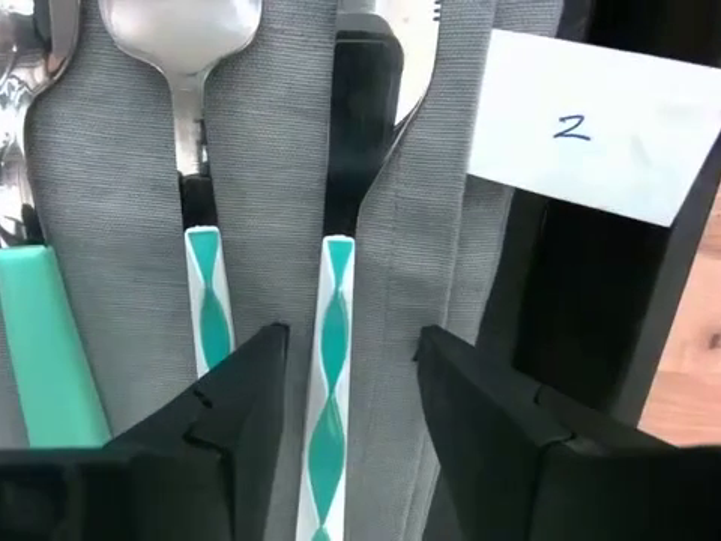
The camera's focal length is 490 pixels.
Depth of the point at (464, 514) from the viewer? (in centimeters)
8.5 cm
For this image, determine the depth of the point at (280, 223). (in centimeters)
10.9 cm
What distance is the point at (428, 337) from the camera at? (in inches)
3.9 in
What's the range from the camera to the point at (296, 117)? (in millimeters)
101 mm
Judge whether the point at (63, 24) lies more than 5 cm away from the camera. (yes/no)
Yes
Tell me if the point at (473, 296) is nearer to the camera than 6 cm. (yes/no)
No
